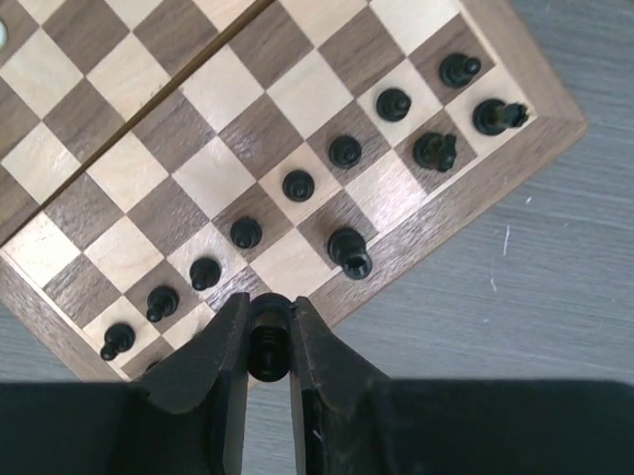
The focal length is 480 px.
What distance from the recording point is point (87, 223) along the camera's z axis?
0.230 meters

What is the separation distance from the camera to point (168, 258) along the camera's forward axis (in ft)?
0.778

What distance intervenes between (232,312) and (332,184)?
127mm

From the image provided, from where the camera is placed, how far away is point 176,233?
0.235 m

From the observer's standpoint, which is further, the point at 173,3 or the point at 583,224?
the point at 583,224

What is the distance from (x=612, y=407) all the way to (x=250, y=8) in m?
0.222

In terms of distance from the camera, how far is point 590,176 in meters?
0.274

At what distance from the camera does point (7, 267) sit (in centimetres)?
23.0

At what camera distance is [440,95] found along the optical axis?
23.3cm

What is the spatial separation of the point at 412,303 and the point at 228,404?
0.699ft

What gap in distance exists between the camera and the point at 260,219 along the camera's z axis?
0.780ft

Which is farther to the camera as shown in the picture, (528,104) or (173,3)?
(528,104)

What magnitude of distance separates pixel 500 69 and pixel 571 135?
4.8 centimetres

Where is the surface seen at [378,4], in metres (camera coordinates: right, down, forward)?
(0.028, -0.107, 0.222)

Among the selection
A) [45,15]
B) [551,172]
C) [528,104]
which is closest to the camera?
[45,15]

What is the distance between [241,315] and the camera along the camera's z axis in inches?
4.77

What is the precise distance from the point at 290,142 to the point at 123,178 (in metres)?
0.084

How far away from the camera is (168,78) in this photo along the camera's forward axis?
21.9 centimetres

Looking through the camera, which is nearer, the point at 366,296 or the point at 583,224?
the point at 366,296

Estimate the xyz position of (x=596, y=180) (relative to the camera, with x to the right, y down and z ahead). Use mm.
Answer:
(153, -32, 274)

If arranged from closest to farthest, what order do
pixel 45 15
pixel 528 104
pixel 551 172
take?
pixel 45 15, pixel 528 104, pixel 551 172

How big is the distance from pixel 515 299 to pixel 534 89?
0.118 meters

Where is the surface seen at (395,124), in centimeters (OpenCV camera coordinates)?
(3.7, -5.5, 23.4)
